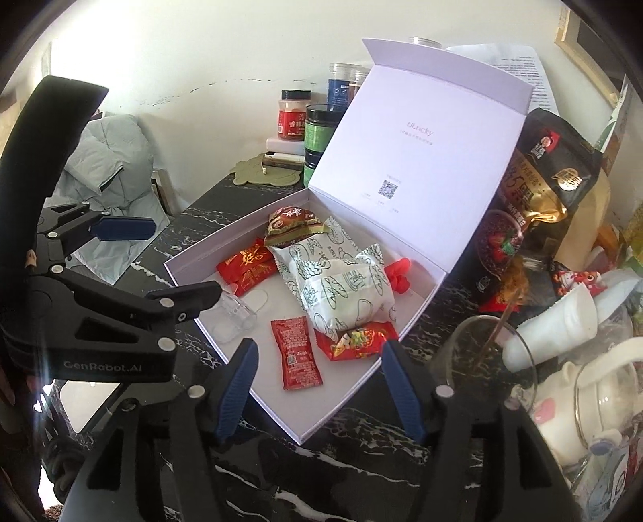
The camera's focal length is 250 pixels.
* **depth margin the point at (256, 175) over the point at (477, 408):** 402 millimeters.
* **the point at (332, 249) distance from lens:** 272 millimeters.
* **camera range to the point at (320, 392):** 215 millimeters.
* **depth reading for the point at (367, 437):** 191 millimeters.
